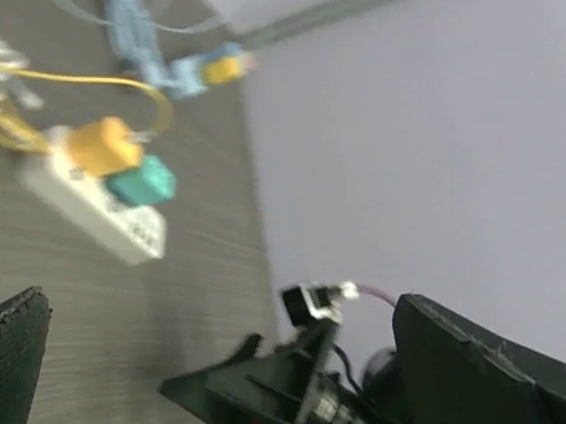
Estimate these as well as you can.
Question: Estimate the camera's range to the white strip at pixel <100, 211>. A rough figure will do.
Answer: 47 cm.

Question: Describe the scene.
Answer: A white power strip with bulky coloured plugs rests on a grey, wood-grained surface, with yellow and blue cables nearby. A large pale surface fills much of the right side, and a black structure with a thin cable is at the bottom. The picture is tilted and rather blurry.

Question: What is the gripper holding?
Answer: The gripper does not appear to be holding anything.

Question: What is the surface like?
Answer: It is a dark grey surface with a faint wood-like grain, next to a plain pale surface.

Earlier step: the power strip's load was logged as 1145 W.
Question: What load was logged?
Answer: 1145 W

